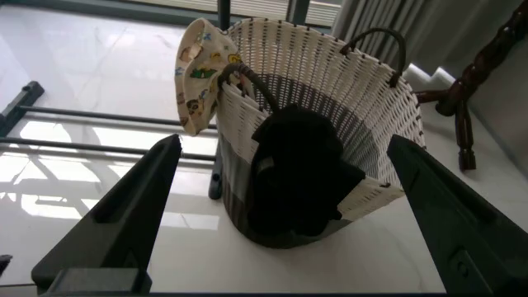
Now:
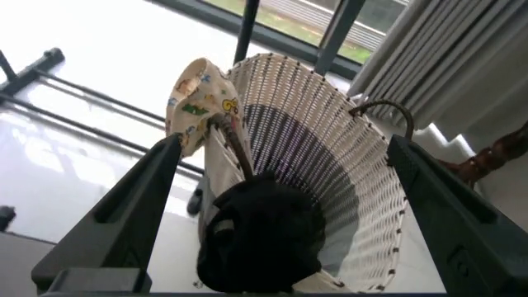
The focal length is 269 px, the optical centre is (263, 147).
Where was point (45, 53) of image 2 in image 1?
[24, 88]
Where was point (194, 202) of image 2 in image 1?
[214, 188]
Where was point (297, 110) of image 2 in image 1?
[289, 69]
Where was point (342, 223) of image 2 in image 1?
[362, 159]
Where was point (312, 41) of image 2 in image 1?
[278, 17]
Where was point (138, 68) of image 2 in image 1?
[120, 81]
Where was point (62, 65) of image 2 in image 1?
[44, 97]
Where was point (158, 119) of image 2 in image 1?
[155, 122]
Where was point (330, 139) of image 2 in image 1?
[328, 86]
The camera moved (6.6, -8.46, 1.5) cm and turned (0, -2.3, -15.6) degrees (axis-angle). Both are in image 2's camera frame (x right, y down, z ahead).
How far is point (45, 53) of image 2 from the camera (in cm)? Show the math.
Same point in image 1: (24, 88)
Lens distortion: too large to triangulate
Depth by eye ≈ 94.4 cm
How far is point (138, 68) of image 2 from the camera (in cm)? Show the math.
Same point in image 1: (120, 81)
Lens distortion: small
Corrected for the turn = (120, 81) rotated by (0, 2.3, 15.6) degrees = (156, 48)
Shift in y = 48 - 68 = -20 px
Pixels from centre = 48 - 147 = -99 px
Depth = (focal length · move down - pixels from centre · move ahead) / shift = (269 · (-8.46) - (-99) · 1.5) / (-20) = (-2275.74 - (-148.5)) / (-20) = -2127.24 / (-20) = 106.4 cm
